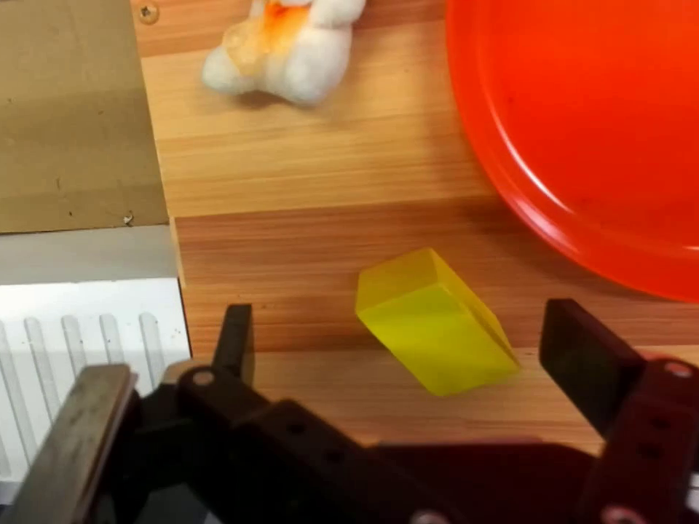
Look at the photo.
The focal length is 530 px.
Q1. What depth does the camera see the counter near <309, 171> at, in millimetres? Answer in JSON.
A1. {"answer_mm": 198}

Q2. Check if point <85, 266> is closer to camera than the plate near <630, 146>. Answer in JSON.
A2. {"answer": false}

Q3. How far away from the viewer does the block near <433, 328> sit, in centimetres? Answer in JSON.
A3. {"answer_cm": 17.5}

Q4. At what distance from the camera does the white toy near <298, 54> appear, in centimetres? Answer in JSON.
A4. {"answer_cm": 15.7}

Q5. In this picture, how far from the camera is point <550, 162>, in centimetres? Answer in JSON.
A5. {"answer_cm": 18.3}

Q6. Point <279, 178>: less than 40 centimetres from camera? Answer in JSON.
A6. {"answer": true}

